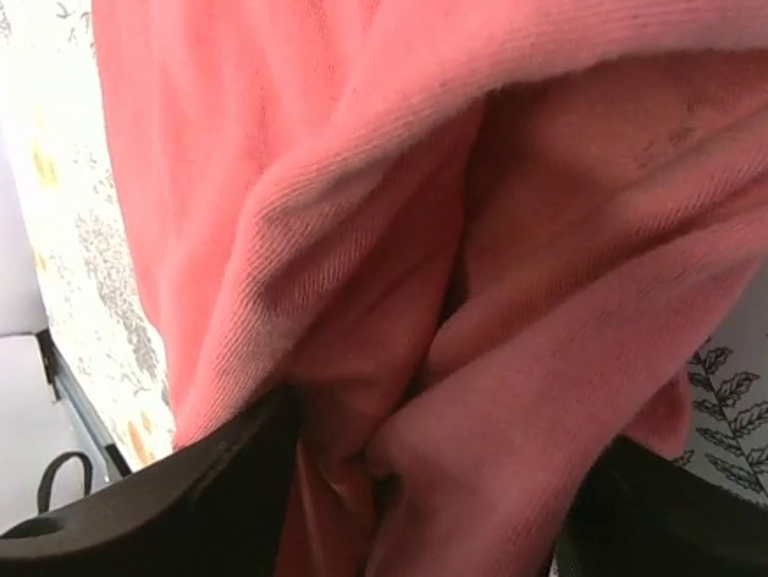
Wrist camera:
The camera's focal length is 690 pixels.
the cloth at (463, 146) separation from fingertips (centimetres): 6.1
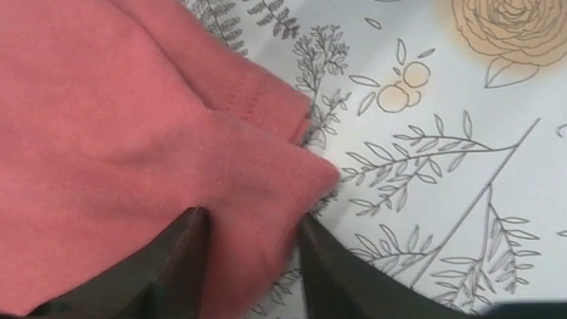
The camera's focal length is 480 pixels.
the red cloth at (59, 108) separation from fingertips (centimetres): 7.1
